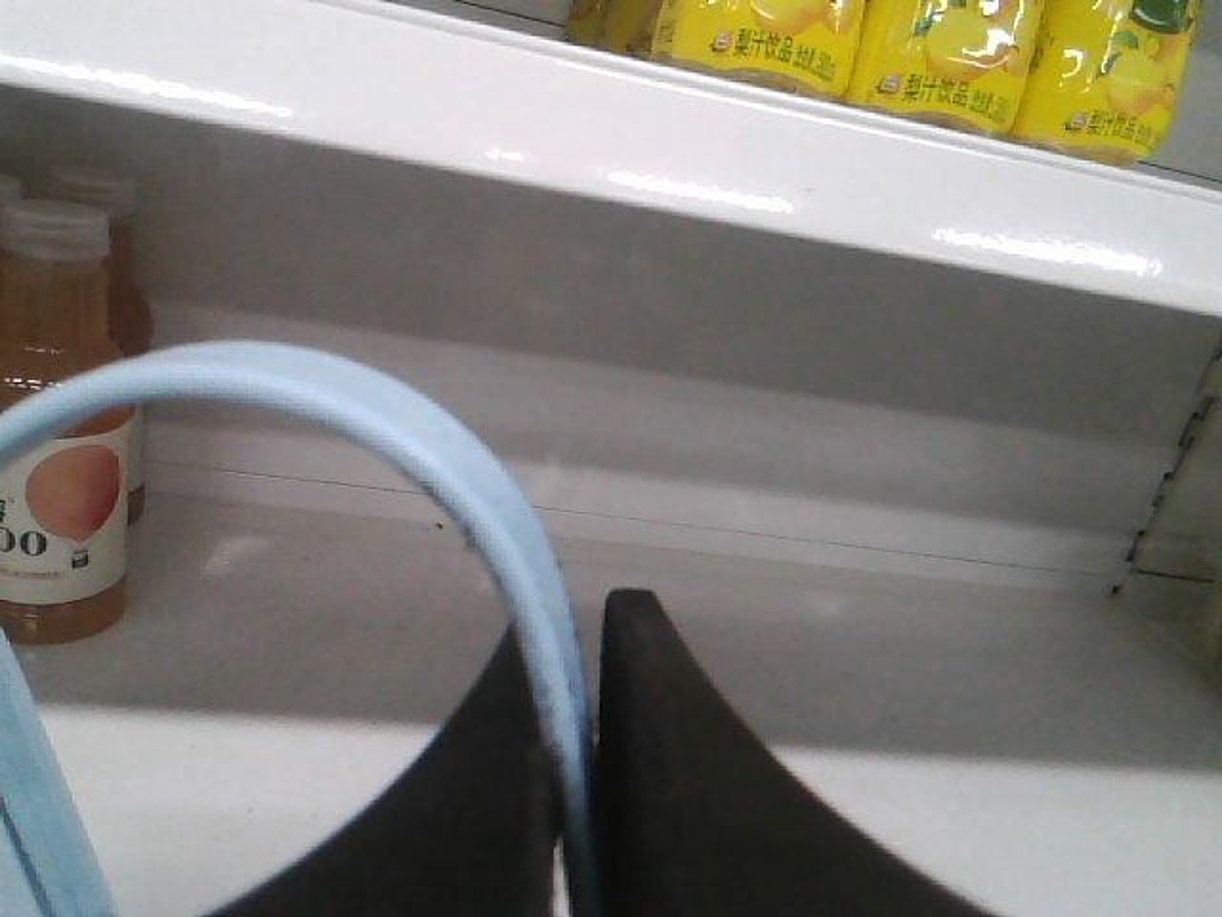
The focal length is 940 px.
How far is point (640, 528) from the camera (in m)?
0.622
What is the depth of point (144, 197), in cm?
53.9
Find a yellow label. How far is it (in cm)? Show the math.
Pixel: (948, 62)
Edge pixels: (864, 34), (1028, 69)
Size in pixels = √((1028 - 864)² + (69 - 34)²) = 168 px
True size ≈ 5.2 cm
Depth = focal length · true size / size in pixels = 940 · 5.2 / 168 = 29.1 cm
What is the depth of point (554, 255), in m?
0.570
